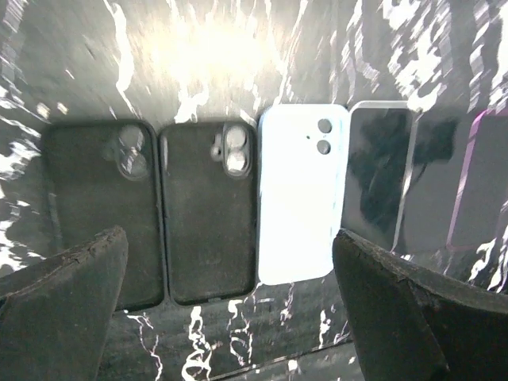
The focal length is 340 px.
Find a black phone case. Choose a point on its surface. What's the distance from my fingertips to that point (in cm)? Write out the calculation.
Where the fingertips would meet: pixel (228, 234), depth ≈ 14.9 cm
Black phone case: pixel (98, 200), depth ≈ 24.7 cm
Forward = object depth - fingertip depth = 24.7 - 14.9 = 9.8 cm
Right of the fingertips ≈ -9.5 cm
Down from the fingertips ≈ -1.3 cm
Distance = √(forward² + right² + down²) = √(9.8² + (-9.5)² + (-1.3)²) = 13.7 cm
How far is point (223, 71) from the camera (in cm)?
25.1
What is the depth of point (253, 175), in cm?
27.7
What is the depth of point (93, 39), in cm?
22.0
